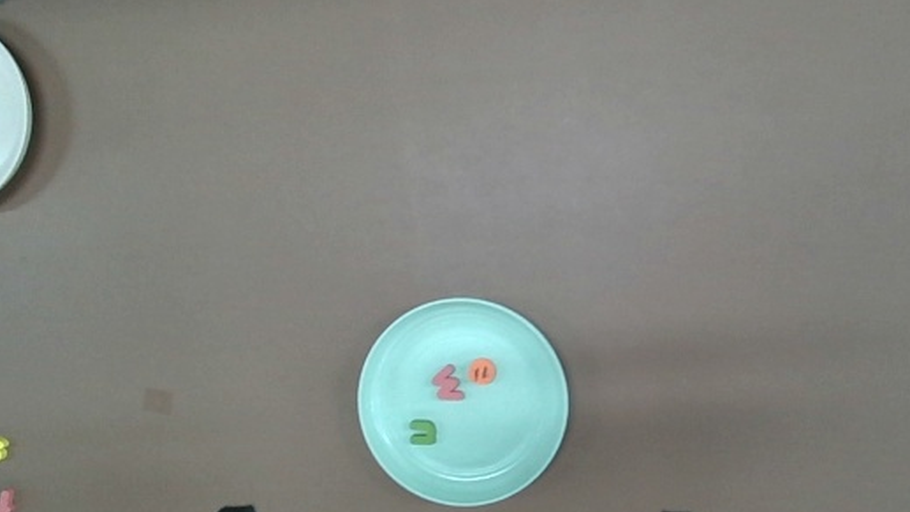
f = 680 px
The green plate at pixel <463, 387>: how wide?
about 19.7 centimeters
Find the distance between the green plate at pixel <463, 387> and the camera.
about 65.9 centimeters
